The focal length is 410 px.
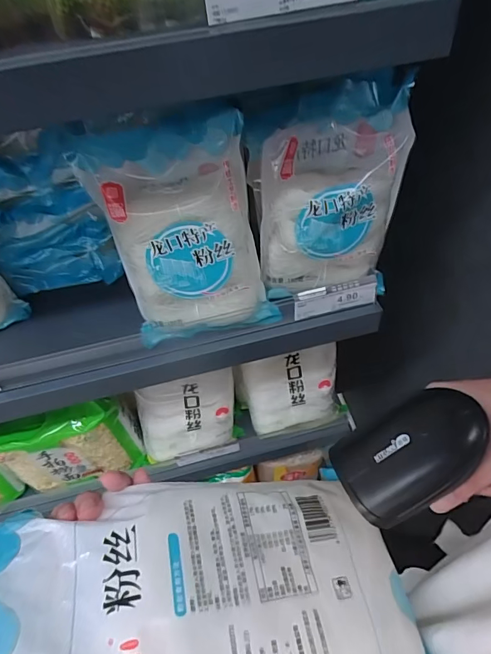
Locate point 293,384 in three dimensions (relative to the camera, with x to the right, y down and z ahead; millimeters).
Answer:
(75, 90, 647)

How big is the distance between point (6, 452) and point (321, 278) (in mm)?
466

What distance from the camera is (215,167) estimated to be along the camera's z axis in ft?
1.302

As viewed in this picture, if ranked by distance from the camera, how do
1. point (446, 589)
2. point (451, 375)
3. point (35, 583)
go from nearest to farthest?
point (35, 583) < point (446, 589) < point (451, 375)

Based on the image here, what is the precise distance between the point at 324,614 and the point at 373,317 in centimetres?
32.2

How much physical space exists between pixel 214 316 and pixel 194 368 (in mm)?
69

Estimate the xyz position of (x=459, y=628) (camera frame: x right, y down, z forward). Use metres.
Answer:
(0.129, 0.183, 0.250)

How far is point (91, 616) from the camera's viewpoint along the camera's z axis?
0.692 ft

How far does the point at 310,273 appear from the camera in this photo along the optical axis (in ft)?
1.590

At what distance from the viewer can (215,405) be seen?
2.086ft

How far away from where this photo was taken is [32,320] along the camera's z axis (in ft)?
1.739

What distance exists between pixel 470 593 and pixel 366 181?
13.79 inches

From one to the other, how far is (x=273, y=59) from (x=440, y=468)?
0.914 ft

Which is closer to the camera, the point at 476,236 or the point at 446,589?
the point at 446,589

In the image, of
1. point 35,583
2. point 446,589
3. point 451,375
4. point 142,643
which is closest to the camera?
point 142,643

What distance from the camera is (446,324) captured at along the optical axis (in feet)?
2.242

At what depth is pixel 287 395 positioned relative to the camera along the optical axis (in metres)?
0.660

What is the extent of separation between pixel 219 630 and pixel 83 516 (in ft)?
0.337

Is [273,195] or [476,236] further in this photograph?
[476,236]

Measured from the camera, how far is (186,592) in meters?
0.224

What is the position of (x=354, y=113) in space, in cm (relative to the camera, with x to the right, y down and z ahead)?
(10.4, -20.4, 39.4)

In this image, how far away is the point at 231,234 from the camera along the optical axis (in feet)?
1.353

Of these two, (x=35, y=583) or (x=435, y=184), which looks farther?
(x=435, y=184)
